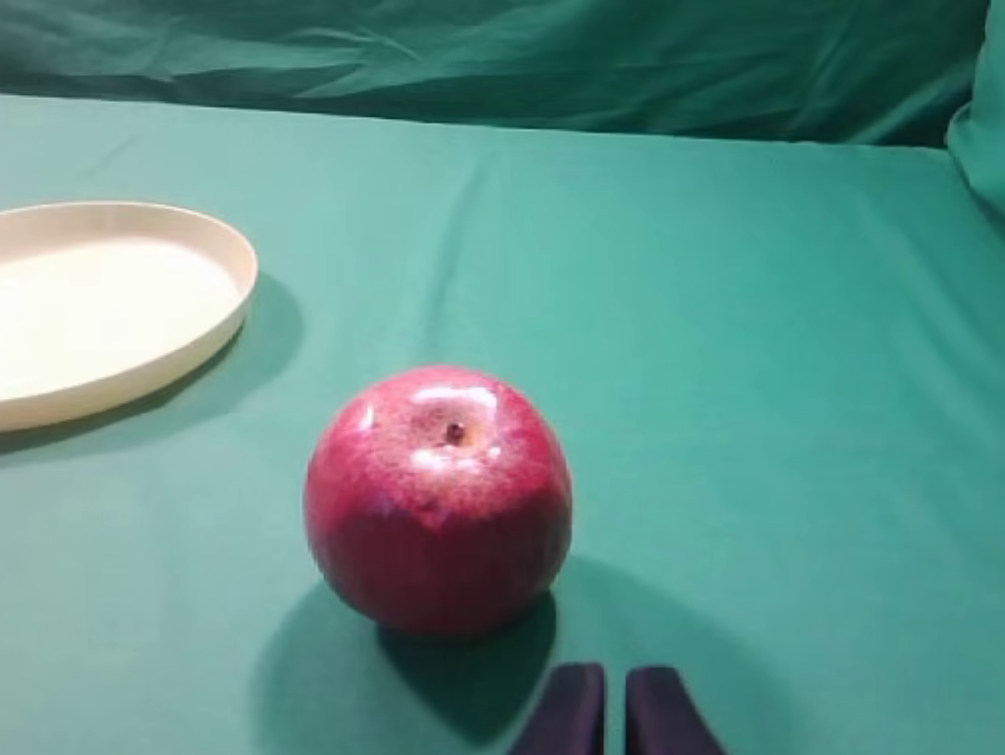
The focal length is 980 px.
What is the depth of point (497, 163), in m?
0.634
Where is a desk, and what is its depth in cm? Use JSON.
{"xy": [868, 497], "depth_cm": 37.3}
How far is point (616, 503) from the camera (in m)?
0.366
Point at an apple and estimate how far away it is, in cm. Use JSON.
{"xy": [437, 497], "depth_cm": 26.4}
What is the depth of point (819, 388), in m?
0.435
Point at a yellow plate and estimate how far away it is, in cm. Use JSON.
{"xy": [94, 314], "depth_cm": 45.1}
